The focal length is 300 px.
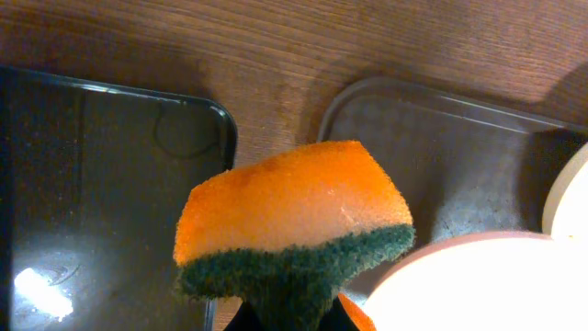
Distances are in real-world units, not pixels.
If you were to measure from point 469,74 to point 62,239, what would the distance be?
1.205ft

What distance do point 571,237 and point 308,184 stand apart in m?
0.348

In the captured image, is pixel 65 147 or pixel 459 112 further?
pixel 459 112

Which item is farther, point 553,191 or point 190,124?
point 553,191

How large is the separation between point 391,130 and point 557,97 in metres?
0.165

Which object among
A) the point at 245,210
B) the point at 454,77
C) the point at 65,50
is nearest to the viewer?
the point at 245,210

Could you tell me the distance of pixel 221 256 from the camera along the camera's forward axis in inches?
2.59

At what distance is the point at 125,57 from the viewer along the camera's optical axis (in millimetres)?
215

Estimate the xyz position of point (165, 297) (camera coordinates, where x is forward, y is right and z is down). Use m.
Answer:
(0.263, -0.115, 0.116)

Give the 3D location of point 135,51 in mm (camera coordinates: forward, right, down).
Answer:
(215, -116, -83)

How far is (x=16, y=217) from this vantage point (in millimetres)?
229

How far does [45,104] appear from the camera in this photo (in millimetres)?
214

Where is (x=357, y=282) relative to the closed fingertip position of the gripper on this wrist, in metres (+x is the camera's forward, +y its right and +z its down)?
(0.193, 0.061, 0.079)

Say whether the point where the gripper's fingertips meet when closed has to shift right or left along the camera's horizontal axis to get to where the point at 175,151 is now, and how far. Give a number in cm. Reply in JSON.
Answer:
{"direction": "left", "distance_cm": 9.3}

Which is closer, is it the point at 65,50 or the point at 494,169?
the point at 65,50

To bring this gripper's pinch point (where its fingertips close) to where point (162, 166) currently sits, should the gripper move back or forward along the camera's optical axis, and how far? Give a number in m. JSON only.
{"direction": "forward", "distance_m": 0.140}

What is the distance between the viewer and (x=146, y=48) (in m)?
0.216

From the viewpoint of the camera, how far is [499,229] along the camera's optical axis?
29.9 centimetres

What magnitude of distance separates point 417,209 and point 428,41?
147 millimetres

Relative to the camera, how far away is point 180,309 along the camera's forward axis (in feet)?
0.879

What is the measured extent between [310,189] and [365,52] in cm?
20.2

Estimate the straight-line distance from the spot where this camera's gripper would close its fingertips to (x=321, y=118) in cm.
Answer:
16.9

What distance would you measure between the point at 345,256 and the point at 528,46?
302 mm

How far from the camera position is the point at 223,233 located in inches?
2.66

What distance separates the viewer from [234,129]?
9.34 inches

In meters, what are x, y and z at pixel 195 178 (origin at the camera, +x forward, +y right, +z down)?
(0.242, -0.081, 0.010)

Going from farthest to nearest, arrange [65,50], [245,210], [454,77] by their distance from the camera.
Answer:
[454,77]
[65,50]
[245,210]
